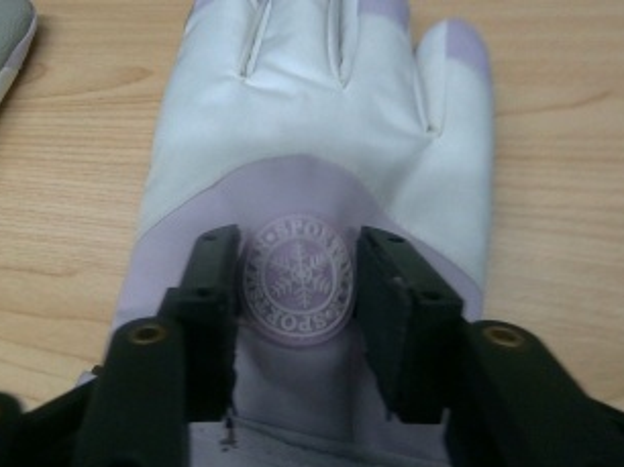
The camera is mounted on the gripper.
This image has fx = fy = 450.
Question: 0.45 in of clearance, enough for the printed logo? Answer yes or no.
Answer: no

